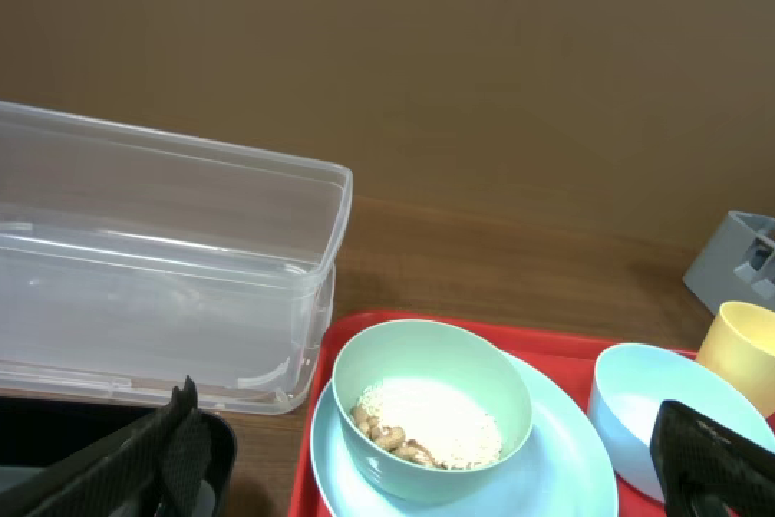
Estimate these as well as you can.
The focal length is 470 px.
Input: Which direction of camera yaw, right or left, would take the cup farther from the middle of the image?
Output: Left.
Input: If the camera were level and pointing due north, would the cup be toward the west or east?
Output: East.
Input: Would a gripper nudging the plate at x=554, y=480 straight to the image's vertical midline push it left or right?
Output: Left.
